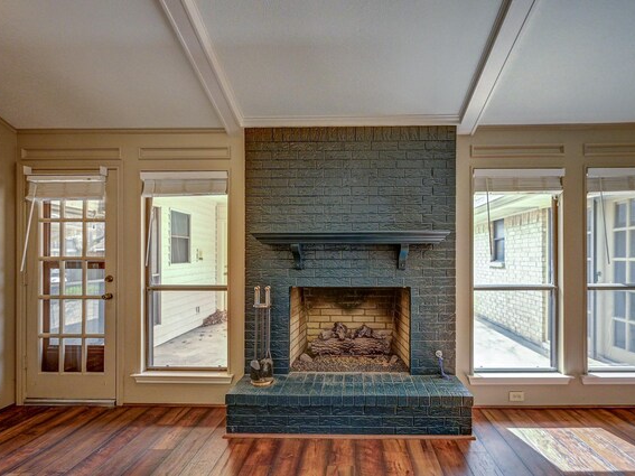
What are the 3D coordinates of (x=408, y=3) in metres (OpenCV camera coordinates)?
(0.50, -1.29, 2.17)

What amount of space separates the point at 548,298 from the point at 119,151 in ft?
13.0

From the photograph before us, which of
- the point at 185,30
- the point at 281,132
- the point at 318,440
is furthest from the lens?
the point at 281,132

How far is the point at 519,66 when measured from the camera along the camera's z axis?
8.80 feet

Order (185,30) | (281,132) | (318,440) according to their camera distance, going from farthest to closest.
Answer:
(281,132) > (318,440) > (185,30)

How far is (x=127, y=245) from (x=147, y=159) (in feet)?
2.55

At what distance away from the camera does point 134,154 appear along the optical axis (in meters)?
3.40

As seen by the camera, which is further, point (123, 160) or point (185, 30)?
point (123, 160)

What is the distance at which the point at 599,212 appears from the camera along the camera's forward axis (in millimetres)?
3442

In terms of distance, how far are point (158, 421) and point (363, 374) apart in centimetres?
169

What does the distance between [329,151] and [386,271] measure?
1.10 metres

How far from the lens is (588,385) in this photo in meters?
3.34

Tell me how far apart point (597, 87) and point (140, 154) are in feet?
11.9

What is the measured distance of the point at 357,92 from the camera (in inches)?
114

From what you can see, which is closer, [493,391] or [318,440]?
[318,440]

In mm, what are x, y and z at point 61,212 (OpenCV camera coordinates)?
(-2286, -229, 3424)

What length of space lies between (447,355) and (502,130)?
195cm

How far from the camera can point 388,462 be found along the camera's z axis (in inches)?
98.5

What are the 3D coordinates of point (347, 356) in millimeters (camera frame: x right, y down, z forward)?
(273, 1081, 3571)

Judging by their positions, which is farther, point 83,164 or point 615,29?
point 83,164

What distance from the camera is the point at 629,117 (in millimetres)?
3245

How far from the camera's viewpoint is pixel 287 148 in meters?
3.29

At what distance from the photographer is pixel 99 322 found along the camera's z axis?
3.41 m
